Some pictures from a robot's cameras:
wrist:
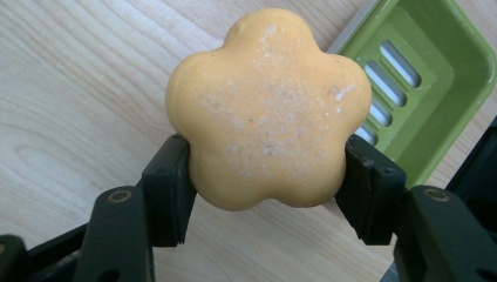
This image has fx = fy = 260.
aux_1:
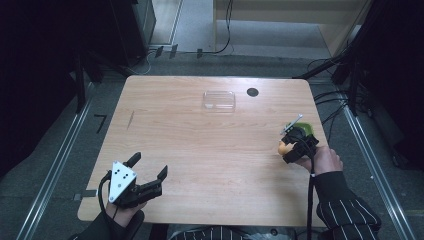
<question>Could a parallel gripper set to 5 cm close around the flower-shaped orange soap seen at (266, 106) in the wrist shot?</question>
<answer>No.</answer>
